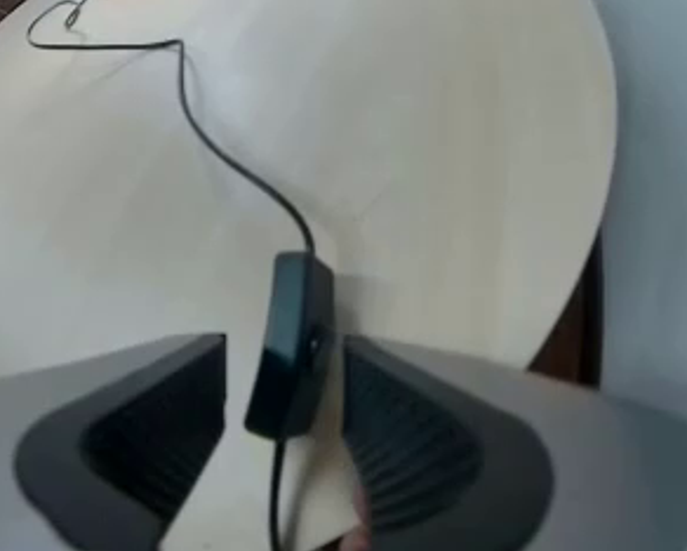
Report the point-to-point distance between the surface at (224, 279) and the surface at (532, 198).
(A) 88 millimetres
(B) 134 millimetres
(B)
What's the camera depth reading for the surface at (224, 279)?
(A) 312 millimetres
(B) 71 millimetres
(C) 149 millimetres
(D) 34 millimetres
(C)
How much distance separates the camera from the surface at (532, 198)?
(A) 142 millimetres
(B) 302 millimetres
(A)
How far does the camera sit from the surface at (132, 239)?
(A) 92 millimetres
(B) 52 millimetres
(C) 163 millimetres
(C)
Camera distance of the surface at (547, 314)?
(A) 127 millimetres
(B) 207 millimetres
(A)
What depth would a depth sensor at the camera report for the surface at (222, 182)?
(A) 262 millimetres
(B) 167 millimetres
(B)
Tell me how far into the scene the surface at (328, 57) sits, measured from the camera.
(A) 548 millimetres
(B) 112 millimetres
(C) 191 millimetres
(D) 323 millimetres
(C)
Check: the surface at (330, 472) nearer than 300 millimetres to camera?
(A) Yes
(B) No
(A)
